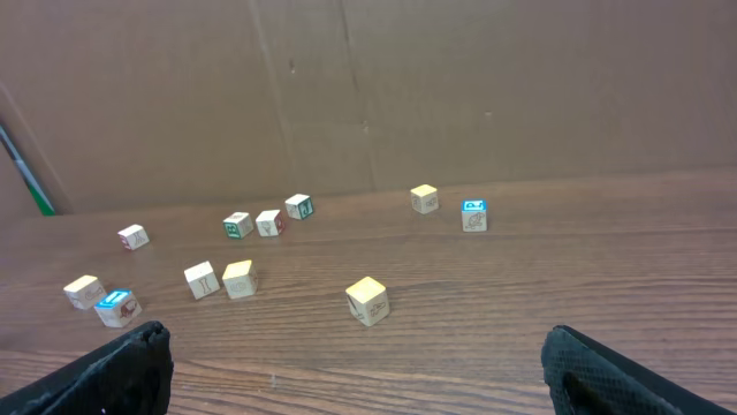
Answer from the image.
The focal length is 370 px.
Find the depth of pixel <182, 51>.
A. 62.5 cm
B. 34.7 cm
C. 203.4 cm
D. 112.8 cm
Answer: A. 62.5 cm
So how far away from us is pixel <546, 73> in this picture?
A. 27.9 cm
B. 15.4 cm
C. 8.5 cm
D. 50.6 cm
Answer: D. 50.6 cm
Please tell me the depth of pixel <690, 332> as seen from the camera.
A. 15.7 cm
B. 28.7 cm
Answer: B. 28.7 cm
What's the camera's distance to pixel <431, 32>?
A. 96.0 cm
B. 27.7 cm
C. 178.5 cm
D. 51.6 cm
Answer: D. 51.6 cm
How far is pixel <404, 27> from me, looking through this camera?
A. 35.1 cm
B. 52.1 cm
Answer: B. 52.1 cm
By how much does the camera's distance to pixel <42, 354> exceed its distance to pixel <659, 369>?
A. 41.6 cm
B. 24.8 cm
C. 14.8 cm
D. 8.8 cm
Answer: C. 14.8 cm
